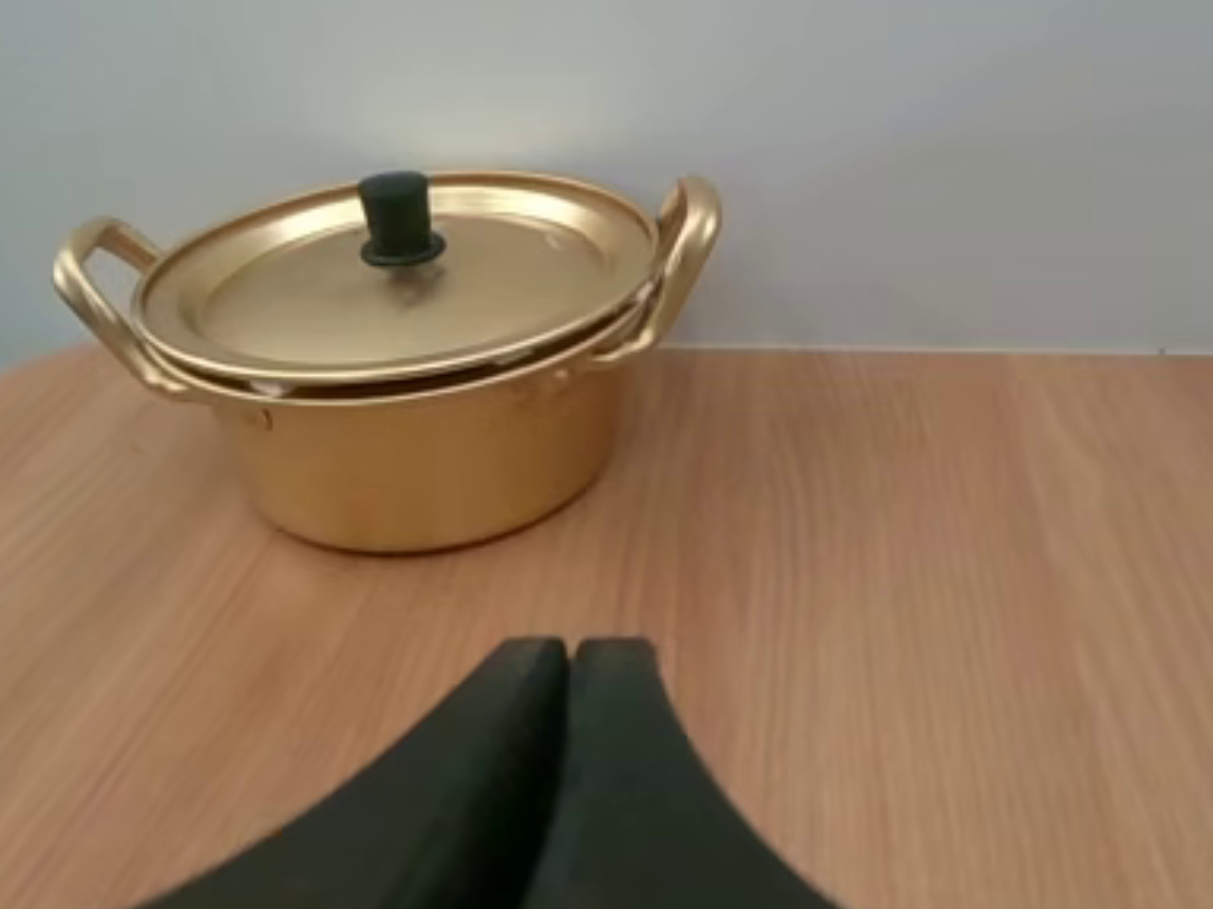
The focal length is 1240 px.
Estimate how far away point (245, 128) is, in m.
0.485
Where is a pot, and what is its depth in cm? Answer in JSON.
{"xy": [410, 349], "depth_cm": 35.2}
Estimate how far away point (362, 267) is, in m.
0.412
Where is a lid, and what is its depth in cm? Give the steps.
Pixel: (394, 277)
Opposite edges: (139, 320), (654, 234)
Size in pixels = √((654 - 139)² + (320 - 234)²) = 522 px
Physical size ≈ 16.5 cm
Depth = focal length × physical size / size in pixels = 1240 × 16.5 / 522 = 39.2 cm
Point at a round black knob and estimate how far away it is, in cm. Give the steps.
Pixel: (394, 197)
Opposite edges: (399, 171), (404, 263)
Size in pixels = √((404 - 399)² + (263 - 171)²) = 92 px
Physical size ≈ 3.0 cm
Depth = focal length × physical size / size in pixels = 1240 × 3.0 / 92 = 40.4 cm
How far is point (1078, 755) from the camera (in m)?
0.306
